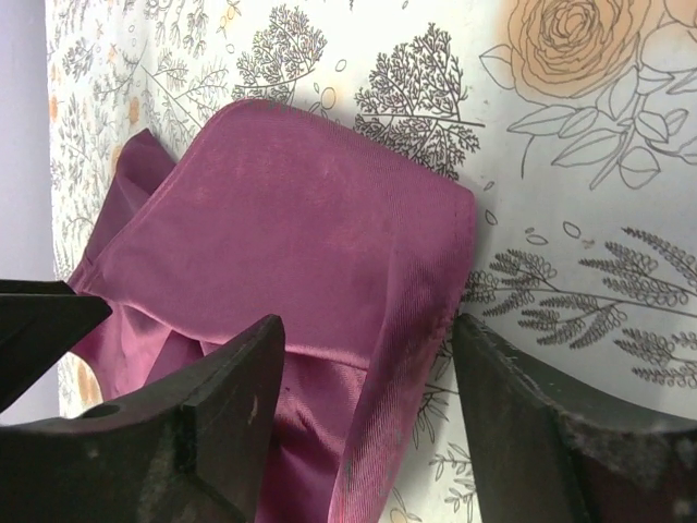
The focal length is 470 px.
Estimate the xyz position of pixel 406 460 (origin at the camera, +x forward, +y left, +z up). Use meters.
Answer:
(0.172, -0.022, -0.074)

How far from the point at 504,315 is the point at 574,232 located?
0.106 ft

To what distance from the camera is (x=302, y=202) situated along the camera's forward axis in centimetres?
19.1

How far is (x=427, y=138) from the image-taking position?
0.157 m

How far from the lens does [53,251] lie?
630 millimetres

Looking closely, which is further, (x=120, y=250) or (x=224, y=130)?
(x=120, y=250)

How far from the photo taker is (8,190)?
0.586 meters

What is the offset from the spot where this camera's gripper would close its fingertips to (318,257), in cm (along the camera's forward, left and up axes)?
(3.7, 1.8, 2.2)

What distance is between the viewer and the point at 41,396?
0.652 meters

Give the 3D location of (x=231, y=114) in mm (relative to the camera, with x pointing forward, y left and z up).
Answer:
(212, 52, 65)

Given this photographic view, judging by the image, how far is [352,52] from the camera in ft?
0.594

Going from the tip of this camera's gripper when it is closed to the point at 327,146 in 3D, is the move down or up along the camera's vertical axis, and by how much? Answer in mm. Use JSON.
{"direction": "up", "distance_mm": 63}

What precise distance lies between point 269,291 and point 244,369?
0.101m

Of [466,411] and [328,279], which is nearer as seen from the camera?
[466,411]

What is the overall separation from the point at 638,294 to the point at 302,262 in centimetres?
12.1

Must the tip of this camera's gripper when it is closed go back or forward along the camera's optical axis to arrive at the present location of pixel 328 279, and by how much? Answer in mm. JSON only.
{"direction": "forward", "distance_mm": 34}

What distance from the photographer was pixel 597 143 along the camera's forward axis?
11.7 cm

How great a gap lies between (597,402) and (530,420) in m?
0.012

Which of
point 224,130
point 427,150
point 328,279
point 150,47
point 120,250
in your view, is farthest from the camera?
point 150,47

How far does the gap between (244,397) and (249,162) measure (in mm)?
131

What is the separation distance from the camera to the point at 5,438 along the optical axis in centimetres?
4.2

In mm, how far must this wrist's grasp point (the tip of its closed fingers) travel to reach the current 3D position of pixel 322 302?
39

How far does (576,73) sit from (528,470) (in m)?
0.099

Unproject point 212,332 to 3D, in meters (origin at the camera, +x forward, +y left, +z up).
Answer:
(0.225, 0.064, -0.034)

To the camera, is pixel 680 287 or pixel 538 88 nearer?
pixel 680 287

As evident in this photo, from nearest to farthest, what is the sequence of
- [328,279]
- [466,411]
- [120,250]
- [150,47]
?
1. [466,411]
2. [328,279]
3. [120,250]
4. [150,47]

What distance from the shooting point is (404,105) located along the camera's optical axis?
16.4 centimetres
